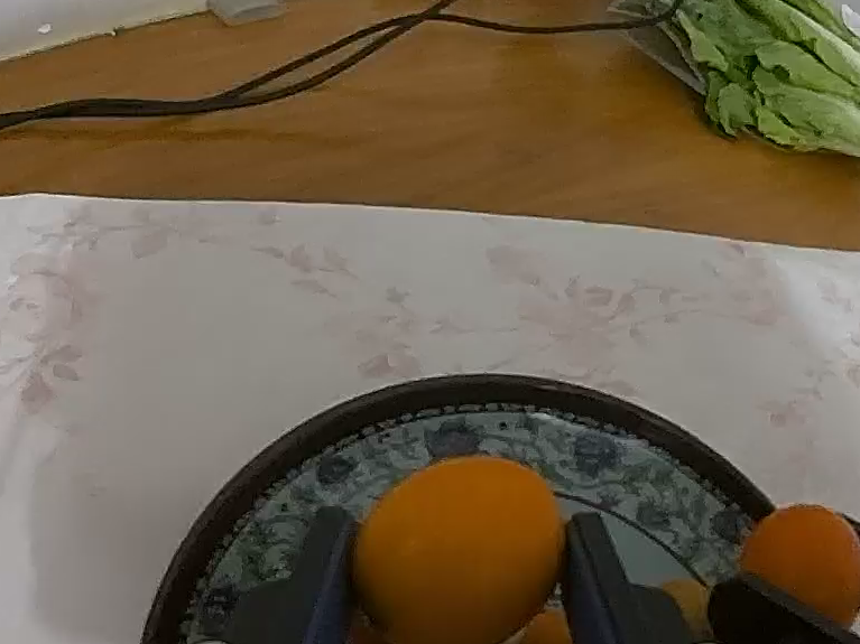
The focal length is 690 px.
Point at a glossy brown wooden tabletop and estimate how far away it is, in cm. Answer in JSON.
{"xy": [372, 127], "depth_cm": 28.8}
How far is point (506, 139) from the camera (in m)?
0.303
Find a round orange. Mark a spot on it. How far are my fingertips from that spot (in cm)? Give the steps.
Where the fingertips would meet: pixel (452, 532), depth ≈ 13.1 cm
Round orange: pixel (459, 554), depth ≈ 10.2 cm
Forward = object depth − fingertip depth = 10.2 − 13.1 = -2.9 cm
Right of the fingertips ≈ 0.1 cm
Down from the fingertips ≈ -0.4 cm
Straight-line distance = √(forward² + right² + down²) = √((-2.9)² + 0.1² + (-0.4)²) = 2.9 cm
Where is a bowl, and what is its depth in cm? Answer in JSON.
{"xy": [484, 398], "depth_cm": 18.3}
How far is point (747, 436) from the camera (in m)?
0.217
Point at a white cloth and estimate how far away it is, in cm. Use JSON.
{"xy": [36, 351], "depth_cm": 17.7}
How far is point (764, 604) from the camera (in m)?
0.123
